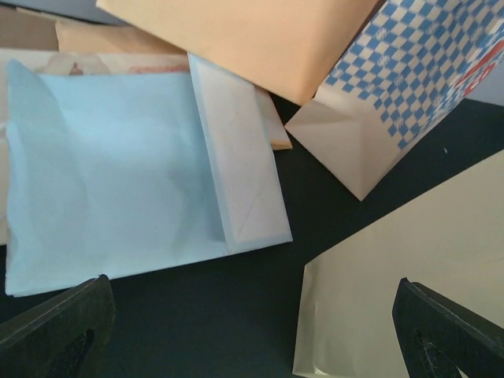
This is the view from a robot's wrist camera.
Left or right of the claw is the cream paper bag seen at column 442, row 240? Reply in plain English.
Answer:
Should be right.
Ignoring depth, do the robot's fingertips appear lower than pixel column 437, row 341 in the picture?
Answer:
No.
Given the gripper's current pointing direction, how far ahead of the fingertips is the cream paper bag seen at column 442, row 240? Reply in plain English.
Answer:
It's 7.2cm.
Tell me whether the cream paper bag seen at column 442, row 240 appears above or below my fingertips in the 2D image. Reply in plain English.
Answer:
In the 2D image, the cream paper bag seen at column 442, row 240 is above the fingertips.
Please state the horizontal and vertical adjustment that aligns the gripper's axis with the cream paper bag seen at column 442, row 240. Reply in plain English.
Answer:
Shift 10.4cm right and 2.8cm down.
